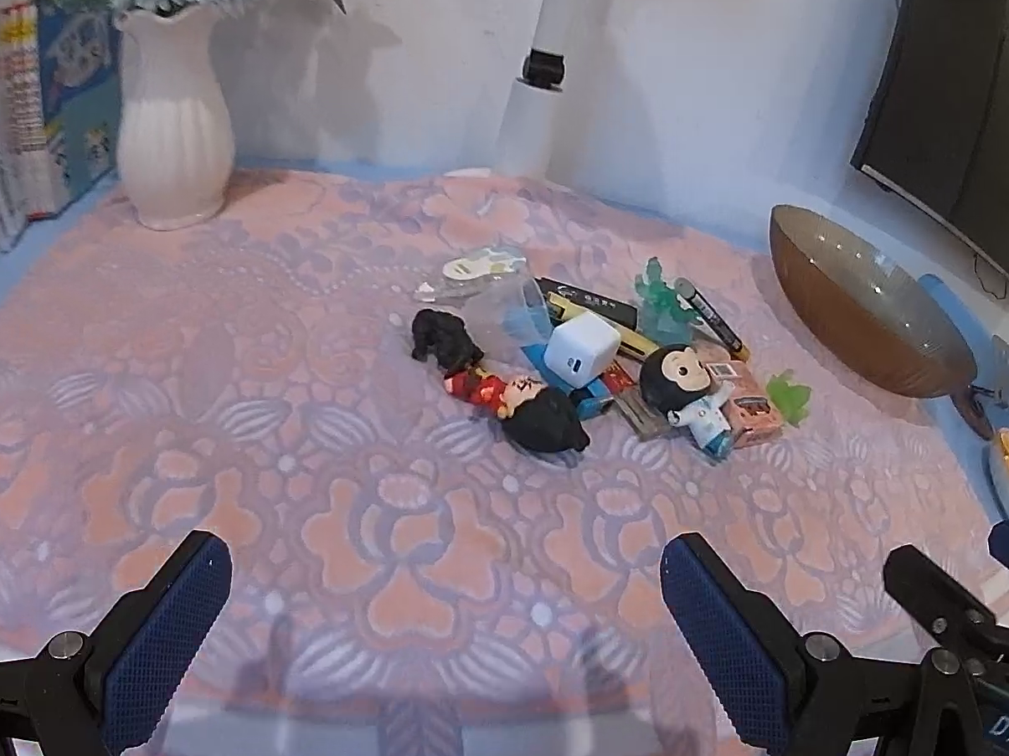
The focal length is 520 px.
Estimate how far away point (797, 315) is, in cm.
39.6
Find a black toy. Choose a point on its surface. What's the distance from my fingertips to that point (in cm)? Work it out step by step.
Where the fingertips would meet: pixel (441, 521), depth ≈ 13.1 cm
Black toy: pixel (436, 332), depth ≈ 26.3 cm
Forward = object depth - fingertip depth = 26.3 - 13.1 = 13.2 cm
Right of the fingertips ≈ -0.3 cm
Down from the fingertips ≈ -6.3 cm
Straight-line distance = √(forward² + right² + down²) = √(13.2² + (-0.3)² + (-6.3)²) = 14.6 cm
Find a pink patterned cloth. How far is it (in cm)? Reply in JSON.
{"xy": [445, 695], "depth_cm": 15.3}
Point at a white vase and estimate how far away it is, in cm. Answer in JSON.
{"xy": [176, 140], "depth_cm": 28.7}
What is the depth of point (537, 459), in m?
0.24
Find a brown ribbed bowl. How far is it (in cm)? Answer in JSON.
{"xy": [836, 290], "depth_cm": 30.0}
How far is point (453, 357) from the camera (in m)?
0.26
